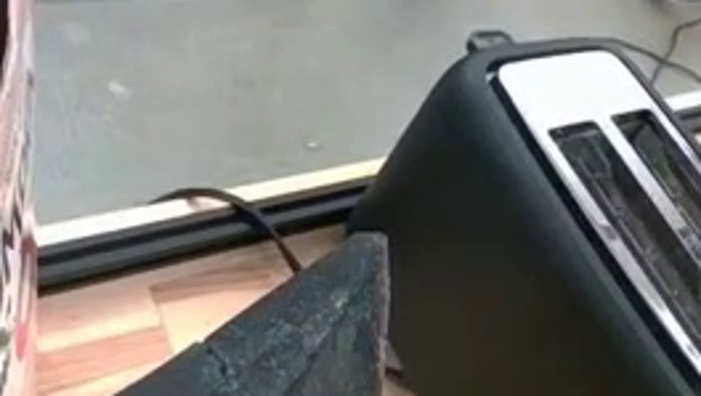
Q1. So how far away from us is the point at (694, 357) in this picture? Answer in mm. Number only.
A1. 358

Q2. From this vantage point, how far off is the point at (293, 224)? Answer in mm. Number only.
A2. 543

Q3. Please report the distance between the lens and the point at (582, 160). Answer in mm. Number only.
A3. 408

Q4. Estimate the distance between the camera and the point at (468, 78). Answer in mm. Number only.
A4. 426

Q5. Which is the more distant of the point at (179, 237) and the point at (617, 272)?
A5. point at (179, 237)

